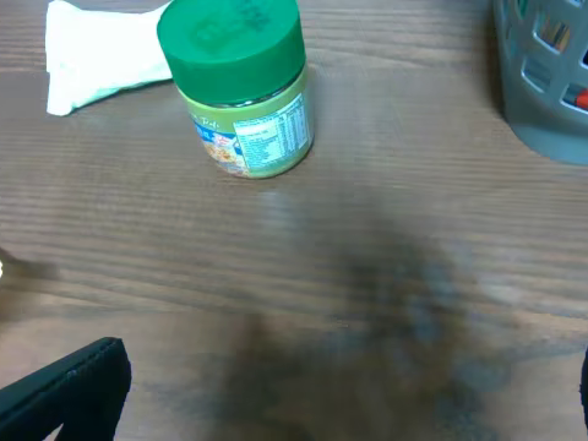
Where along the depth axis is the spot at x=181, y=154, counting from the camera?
About 25.6 cm from the camera.

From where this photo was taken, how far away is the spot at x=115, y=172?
I'd estimate 25.4 cm.

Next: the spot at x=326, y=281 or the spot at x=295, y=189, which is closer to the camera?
The spot at x=326, y=281, I think.

